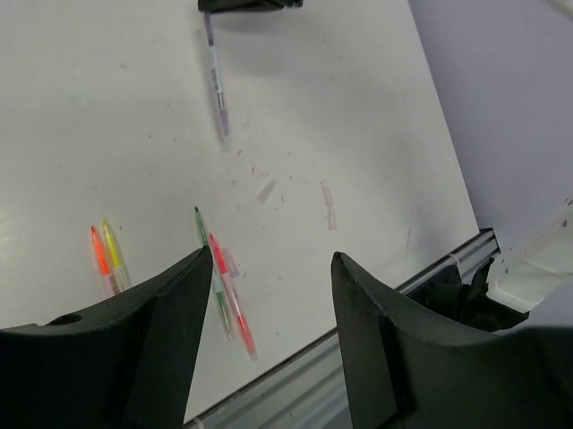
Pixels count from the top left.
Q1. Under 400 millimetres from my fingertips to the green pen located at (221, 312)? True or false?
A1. true

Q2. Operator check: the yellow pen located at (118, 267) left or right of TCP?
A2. Easy: left.

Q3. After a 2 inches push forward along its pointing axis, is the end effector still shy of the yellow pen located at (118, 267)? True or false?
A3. true

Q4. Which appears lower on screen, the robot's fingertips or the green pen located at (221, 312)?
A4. In the camera image, the green pen located at (221, 312) appears lower than the robot's fingertips.

